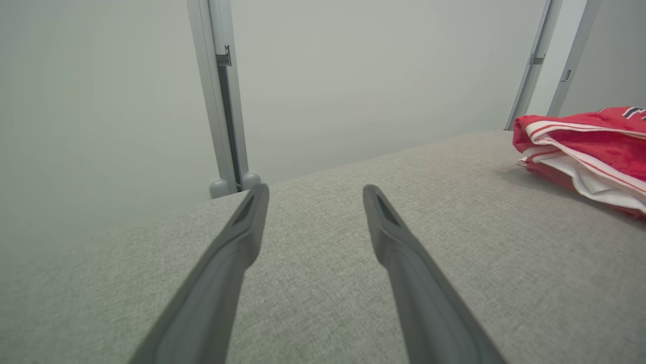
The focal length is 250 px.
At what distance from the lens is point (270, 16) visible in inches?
17.84

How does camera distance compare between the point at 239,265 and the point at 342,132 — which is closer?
the point at 239,265

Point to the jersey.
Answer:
[595, 146]

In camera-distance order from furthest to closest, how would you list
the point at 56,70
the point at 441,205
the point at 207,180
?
1. the point at 207,180
2. the point at 56,70
3. the point at 441,205

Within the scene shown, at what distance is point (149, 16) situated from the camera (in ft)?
1.226

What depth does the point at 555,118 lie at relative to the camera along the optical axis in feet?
0.825

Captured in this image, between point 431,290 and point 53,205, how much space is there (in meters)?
0.614

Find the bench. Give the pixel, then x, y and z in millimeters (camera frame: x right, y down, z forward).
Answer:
(504,253), at (129, 55, 170)

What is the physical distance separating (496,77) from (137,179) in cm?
106.9

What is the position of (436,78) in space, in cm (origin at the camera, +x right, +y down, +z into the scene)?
(32.9, -27.7, 70.7)

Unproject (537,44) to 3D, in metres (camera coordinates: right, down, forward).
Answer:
(0.756, -0.457, 0.832)

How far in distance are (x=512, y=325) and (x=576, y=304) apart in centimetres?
4.8

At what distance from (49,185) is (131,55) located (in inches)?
10.46

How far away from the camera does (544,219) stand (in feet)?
0.669

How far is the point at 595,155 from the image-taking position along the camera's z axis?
0.745 feet

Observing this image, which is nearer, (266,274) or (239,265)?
(239,265)

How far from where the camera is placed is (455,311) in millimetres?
57

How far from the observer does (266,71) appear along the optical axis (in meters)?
0.491

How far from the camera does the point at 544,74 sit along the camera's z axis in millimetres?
827
